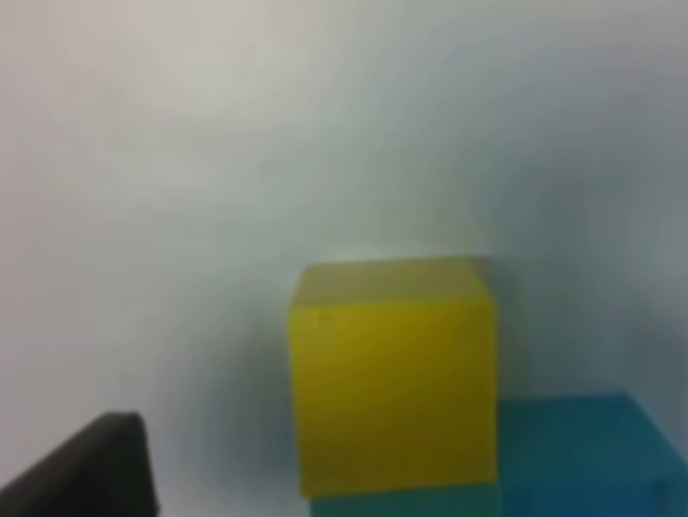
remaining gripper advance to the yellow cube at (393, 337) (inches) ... 1
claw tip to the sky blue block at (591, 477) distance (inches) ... 2
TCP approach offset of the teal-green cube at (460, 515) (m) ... 0.02
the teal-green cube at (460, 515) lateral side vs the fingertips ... right
